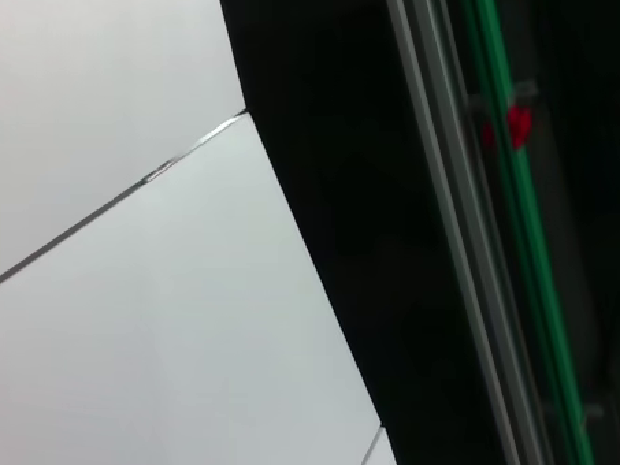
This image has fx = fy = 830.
How far from the camera would you say the surface at [238, 380] is?
~26.9 inches

Estimate the distance between the camera and the surface at [290, 12].
~82.7 inches

From the viewpoint of this shot, is the surface at [424, 331] under 60 inches away?
no

which one is more distant the surface at [227, 152] or the surface at [101, 361]
the surface at [227, 152]

The surface at [281, 360] and the surface at [405, 408]: which is further from the camera?
the surface at [405, 408]

How far does the surface at [290, 12] sit from the surface at [424, 331]?
~35.1 inches

